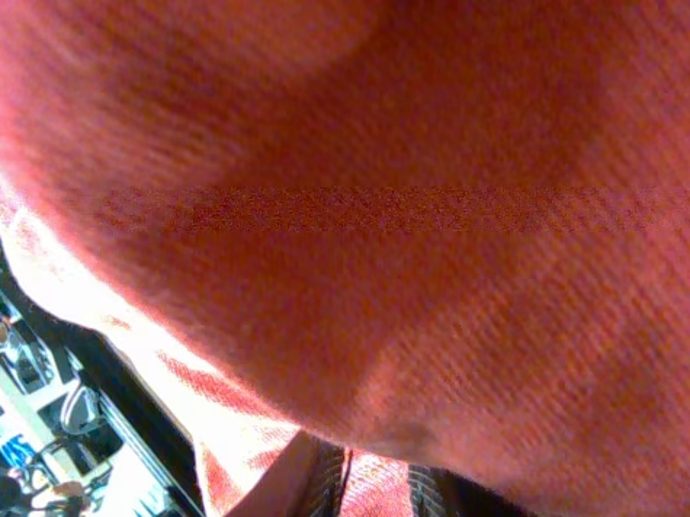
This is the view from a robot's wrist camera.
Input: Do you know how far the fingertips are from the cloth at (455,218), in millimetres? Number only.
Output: 50
